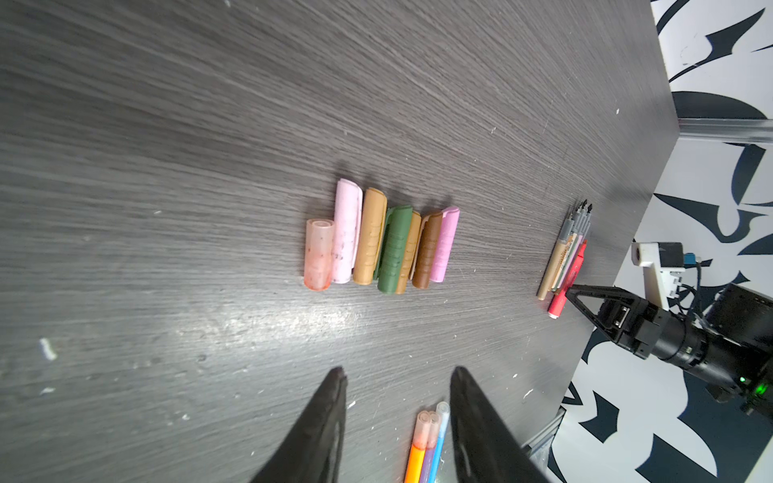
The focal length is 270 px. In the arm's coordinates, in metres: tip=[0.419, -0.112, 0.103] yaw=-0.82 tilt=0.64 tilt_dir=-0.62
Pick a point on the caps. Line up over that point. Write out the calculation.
Caps: pixel (385, 242)
Where the gripper would land: (312, 287)
Offset right in the image ≈ 0.053 m
Offset up in the image ≈ 0.011 m
Image right, in the arm's axes = (cos(yaw), sin(yaw)) = (cos(-0.82), sin(-0.82)) = (0.682, -0.731)
Image up, in the arm's axes = (-sin(yaw), cos(yaw)) = (0.731, 0.682)
Move = offset right · image right + offset up · image up = 0.053 · (0.682, -0.731) + 0.011 · (0.731, 0.682) = (0.044, -0.031) m
New position = tip + move = (0.419, -0.112) + (0.044, -0.031) = (0.463, -0.143) m
Length of the move = √(0.044² + (-0.031)²) = 0.054 m
Already lined up (within 0.02 m)? 0.054 ≥ 0.02, so no
